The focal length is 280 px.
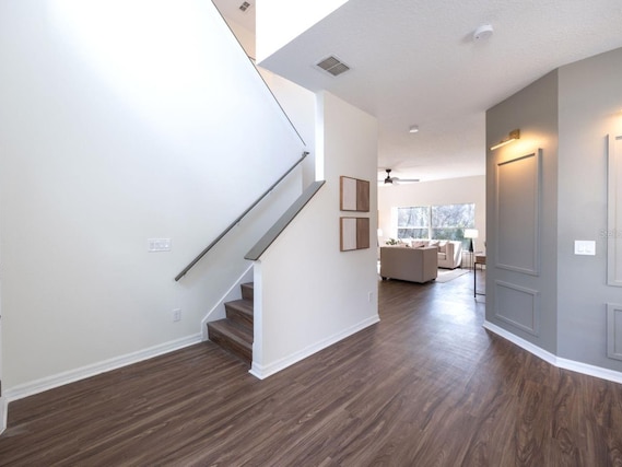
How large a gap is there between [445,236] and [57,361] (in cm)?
1037

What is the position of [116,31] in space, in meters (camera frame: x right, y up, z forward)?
(-1.83, 1.89, 2.51)

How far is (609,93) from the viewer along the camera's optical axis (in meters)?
2.47

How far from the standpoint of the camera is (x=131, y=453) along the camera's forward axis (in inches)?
61.8

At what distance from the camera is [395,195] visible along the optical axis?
1115cm

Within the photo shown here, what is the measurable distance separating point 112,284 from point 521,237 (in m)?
4.17

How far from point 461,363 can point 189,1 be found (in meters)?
4.69

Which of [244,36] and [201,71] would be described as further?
[244,36]

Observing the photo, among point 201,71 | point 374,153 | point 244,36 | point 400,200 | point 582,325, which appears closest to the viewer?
point 582,325

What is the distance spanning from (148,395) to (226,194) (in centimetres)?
212

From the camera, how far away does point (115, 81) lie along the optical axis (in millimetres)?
2481

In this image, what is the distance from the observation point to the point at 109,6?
247 cm

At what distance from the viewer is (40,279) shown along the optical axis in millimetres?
2113

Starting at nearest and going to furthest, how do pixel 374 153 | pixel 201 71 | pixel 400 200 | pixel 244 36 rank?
pixel 201 71 → pixel 374 153 → pixel 244 36 → pixel 400 200

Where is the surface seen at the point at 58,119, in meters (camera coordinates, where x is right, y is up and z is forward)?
(-2.09, 0.94, 2.19)

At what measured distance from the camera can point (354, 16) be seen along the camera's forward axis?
192 centimetres

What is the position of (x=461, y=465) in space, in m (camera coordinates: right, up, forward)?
(0.82, -1.27, 1.57)

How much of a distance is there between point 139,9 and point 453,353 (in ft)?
15.2

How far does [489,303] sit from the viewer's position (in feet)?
12.0

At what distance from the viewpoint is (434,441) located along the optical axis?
1.75 meters

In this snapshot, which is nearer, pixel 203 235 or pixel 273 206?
pixel 203 235

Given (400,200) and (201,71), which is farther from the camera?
(400,200)

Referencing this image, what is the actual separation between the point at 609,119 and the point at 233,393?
151 inches
